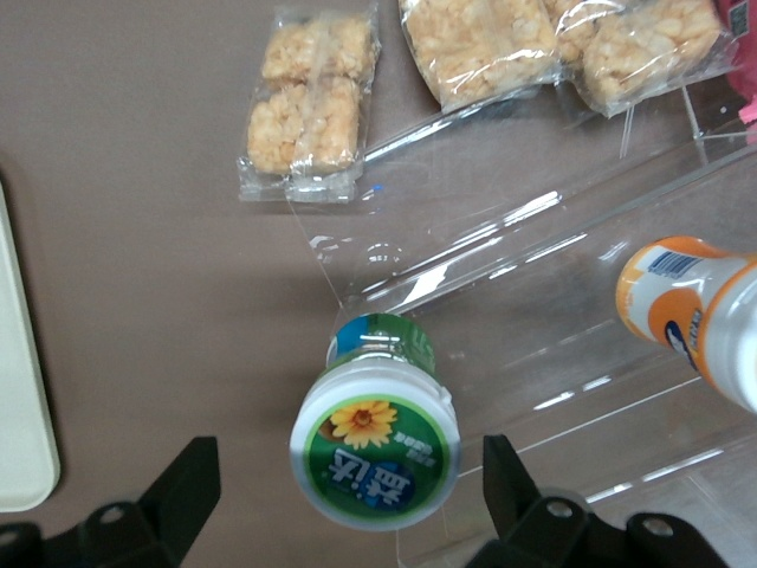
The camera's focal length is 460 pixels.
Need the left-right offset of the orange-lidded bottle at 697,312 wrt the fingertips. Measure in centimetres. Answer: 11.8 cm to the right
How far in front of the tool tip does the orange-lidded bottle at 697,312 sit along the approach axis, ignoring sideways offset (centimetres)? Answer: About 0.7 cm
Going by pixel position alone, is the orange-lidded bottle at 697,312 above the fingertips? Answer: Yes
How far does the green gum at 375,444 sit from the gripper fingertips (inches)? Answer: About 0.6 in
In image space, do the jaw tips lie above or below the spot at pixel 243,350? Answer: Below
